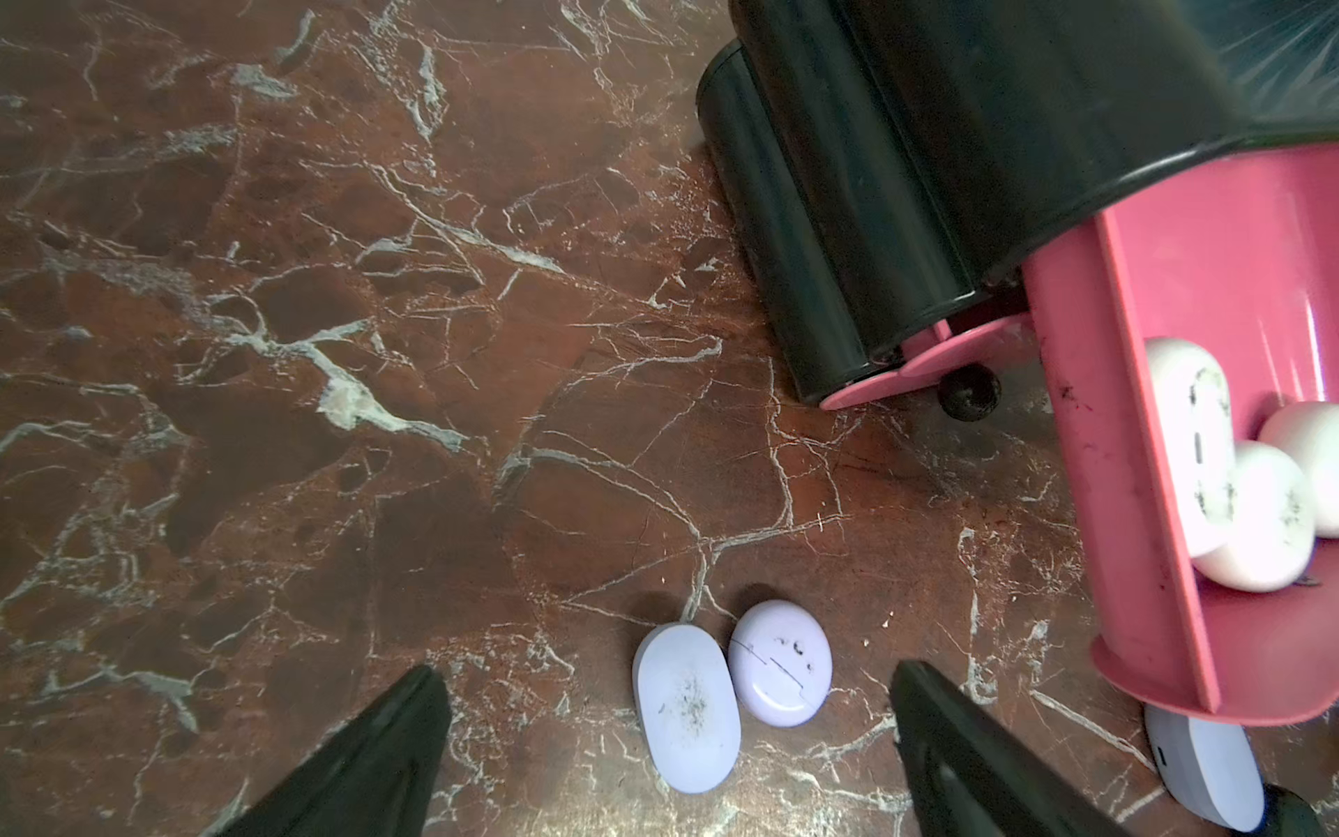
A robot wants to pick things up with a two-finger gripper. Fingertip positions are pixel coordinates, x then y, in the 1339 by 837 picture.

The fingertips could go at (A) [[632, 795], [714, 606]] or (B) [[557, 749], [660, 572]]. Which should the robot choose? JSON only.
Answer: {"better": "A", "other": "slips"}

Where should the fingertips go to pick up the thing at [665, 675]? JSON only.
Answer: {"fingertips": [[610, 718], [740, 672]]}

